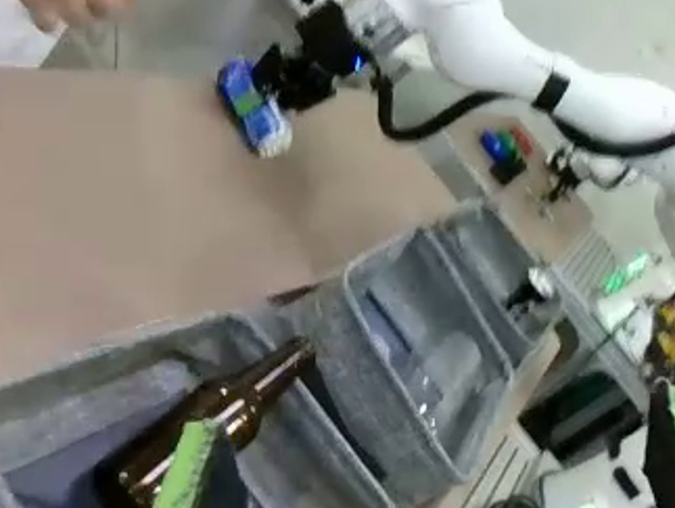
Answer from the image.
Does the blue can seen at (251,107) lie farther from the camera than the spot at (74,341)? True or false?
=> True.
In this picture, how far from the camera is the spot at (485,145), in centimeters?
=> Its depth is about 240.8 centimeters.
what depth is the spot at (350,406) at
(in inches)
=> I'd say 25.0 inches.
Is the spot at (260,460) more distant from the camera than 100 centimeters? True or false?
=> False.
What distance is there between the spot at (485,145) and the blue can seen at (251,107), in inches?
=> 63.3 inches or so.
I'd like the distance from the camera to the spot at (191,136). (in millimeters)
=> It's 837 millimeters away.
